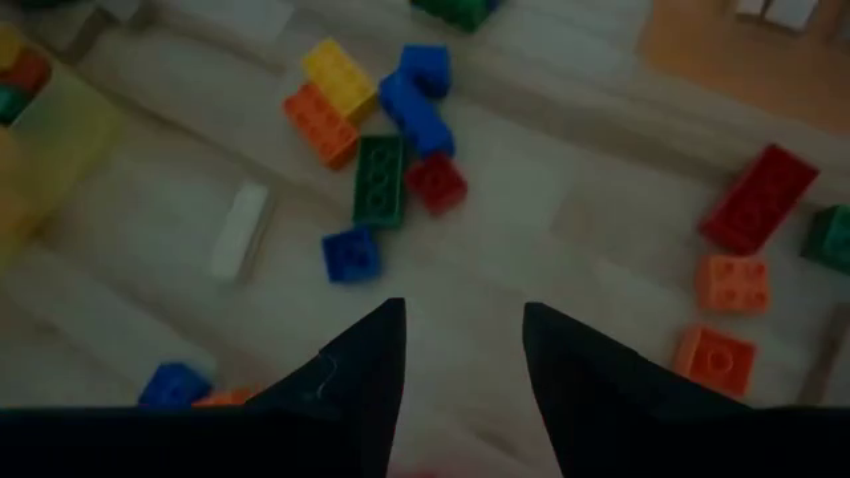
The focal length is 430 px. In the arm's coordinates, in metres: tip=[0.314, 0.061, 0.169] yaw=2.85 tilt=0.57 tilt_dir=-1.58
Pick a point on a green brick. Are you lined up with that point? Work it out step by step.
Green brick: at (381, 158)
Where the gripper would land: (492, 318)
Offset right in the image ≈ -0.075 m
Offset up in the image ≈ 0.111 m
Image right, in the arm's axes = (cos(yaw), sin(yaw)) = (cos(2.85), sin(2.85)) = (-0.958, 0.287)
Image up, in the arm's axes = (-sin(yaw), cos(yaw)) = (-0.287, -0.958)
Move = offset right × image right + offset up × image up = -0.075 × (-0.958, 0.287) + 0.111 × (-0.287, -0.958) = (0.040, -0.128) m
Goal = tip + move = (0.314, 0.061) + (0.040, -0.128) = (0.354, -0.067) m
Length of the move = √(0.040² + (-0.128)²) = 0.134 m
Lined up (within 0.02 m)? 0.134 ≥ 0.02, so no
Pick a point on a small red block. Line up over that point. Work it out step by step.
Small red block: at (434, 181)
Where the gripper would land: (492, 318)
Offset right in the image ≈ -0.036 m
Offset up in the image ≈ 0.091 m
Image right, in the arm's axes = (cos(yaw), sin(yaw)) = (cos(2.85), sin(2.85)) = (-0.958, 0.287)
Image up, in the arm's axes = (-sin(yaw), cos(yaw)) = (-0.287, -0.958)
Move = offset right × image right + offset up × image up = -0.036 × (-0.958, 0.287) + 0.091 × (-0.287, -0.958) = (0.008, -0.098) m
Goal = tip + move = (0.314, 0.061) + (0.008, -0.098) = (0.322, -0.037) m
Length of the move = √(0.008² + (-0.098)²) = 0.098 m
Lined up to begin with (within 0.02 m)? 0.098 ≥ 0.02, so no
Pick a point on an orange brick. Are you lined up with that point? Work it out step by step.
Orange brick: at (328, 132)
Where the gripper would land: (492, 318)
Offset right in the image ≈ -0.114 m
Offset up in the image ≈ 0.132 m
Image right, in the arm's axes = (cos(yaw), sin(yaw)) = (cos(2.85), sin(2.85)) = (-0.958, 0.287)
Image up, in the arm's axes = (-sin(yaw), cos(yaw)) = (-0.287, -0.958)
Move = offset right × image right + offset up × image up = -0.114 × (-0.958, 0.287) + 0.132 × (-0.287, -0.958) = (0.071, -0.159) m
Goal = tip + move = (0.314, 0.061) + (0.071, -0.159) = (0.385, -0.098) m
Length of the move = √(0.071² + (-0.159)²) = 0.174 m
Lined up (within 0.02 m)? 0.174 ≥ 0.02, so no
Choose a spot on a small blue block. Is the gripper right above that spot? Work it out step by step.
Small blue block: at (352, 259)
Where the gripper would land: (492, 318)
Offset right in the image ≈ -0.090 m
Offset up in the image ≈ 0.038 m
Image right, in the arm's axes = (cos(yaw), sin(yaw)) = (cos(2.85), sin(2.85)) = (-0.958, 0.287)
Image up, in the arm's axes = (-sin(yaw), cos(yaw)) = (-0.287, -0.958)
Move = offset right × image right + offset up × image up = -0.090 × (-0.958, 0.287) + 0.038 × (-0.287, -0.958) = (0.075, -0.062) m
Goal = tip + move = (0.314, 0.061) + (0.075, -0.062) = (0.389, -0.001) m
Length of the move = √(0.075² + (-0.062)²) = 0.097 m
Lined up (within 0.02 m)? 0.097 ≥ 0.02, so no
